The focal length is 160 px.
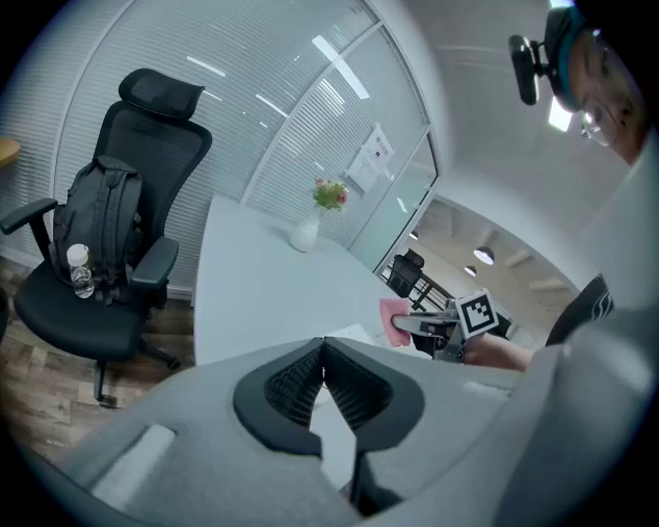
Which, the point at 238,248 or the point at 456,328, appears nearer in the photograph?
the point at 456,328

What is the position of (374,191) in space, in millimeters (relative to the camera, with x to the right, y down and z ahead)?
(424, -668, 1353)

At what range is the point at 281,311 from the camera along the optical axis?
0.28 metres

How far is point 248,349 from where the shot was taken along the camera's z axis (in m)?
0.18

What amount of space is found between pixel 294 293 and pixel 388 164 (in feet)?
4.78

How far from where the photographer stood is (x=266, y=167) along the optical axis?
763 mm

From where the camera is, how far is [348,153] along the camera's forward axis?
38.67 inches

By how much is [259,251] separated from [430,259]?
540.6cm

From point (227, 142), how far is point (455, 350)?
1.11m

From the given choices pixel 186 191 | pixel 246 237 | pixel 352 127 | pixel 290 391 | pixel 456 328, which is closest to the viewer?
pixel 290 391

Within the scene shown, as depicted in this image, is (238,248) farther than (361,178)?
No

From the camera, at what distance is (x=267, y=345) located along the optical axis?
20.5 cm

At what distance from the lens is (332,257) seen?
0.85 m

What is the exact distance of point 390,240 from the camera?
2078 millimetres

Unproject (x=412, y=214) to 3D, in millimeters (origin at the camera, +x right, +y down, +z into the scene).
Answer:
(1217, -714, 2094)

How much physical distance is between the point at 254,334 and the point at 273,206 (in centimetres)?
87.7

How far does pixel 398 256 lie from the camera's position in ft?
6.77

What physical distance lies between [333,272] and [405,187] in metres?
1.64

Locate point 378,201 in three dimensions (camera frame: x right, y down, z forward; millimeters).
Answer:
(492, -619, 1455)

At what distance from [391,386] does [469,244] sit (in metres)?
5.48

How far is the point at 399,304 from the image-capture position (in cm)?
31.7

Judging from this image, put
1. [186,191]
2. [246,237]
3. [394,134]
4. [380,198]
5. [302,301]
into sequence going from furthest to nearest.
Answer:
[380,198], [394,134], [186,191], [246,237], [302,301]

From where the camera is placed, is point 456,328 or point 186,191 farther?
point 186,191
